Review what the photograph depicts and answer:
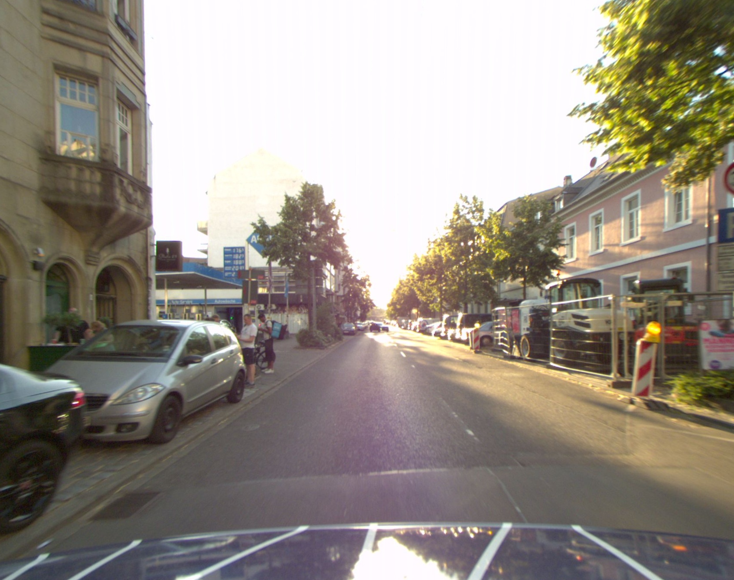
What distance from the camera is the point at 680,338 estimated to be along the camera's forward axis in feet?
28.0

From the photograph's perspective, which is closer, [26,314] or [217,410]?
[217,410]

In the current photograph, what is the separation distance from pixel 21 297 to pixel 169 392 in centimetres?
565

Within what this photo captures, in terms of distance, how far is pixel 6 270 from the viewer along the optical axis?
8088 mm

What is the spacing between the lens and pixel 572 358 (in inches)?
447

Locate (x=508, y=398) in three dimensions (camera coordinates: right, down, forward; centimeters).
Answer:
(297, 228, 799)

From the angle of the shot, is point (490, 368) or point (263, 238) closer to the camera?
point (490, 368)

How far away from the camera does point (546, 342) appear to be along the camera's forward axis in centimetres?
1334

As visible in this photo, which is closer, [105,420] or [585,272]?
[105,420]

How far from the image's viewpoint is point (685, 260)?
15.6 m

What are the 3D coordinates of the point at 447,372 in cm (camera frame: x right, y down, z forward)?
(251, 258, 1193)

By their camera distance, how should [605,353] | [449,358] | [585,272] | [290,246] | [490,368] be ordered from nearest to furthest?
[605,353]
[490,368]
[449,358]
[290,246]
[585,272]

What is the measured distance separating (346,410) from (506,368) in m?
7.72

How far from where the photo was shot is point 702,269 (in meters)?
14.8

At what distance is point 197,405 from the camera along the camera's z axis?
586 centimetres

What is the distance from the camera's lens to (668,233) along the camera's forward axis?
1667 cm

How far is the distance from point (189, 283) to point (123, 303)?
1673cm

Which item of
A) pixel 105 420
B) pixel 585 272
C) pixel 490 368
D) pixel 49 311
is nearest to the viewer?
pixel 105 420

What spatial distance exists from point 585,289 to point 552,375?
295 cm

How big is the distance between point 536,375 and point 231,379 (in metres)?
8.63

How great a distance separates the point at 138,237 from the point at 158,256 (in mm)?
2129

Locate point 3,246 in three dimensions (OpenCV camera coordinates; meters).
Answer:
(-7.08, -0.81, 7.97)

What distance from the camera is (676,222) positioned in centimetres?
1654
